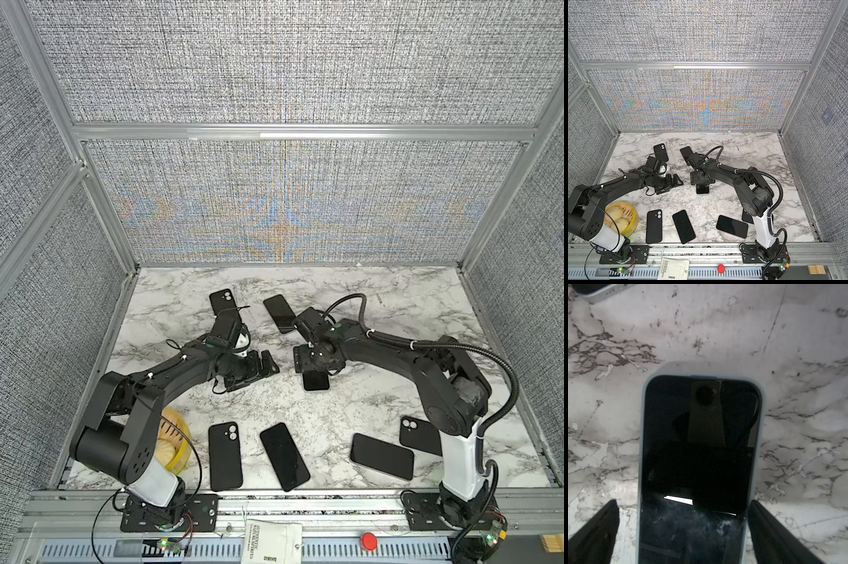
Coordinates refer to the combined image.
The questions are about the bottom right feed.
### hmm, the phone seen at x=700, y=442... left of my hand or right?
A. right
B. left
A. right

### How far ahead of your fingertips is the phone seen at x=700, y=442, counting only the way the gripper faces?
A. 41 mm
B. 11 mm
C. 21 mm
C. 21 mm

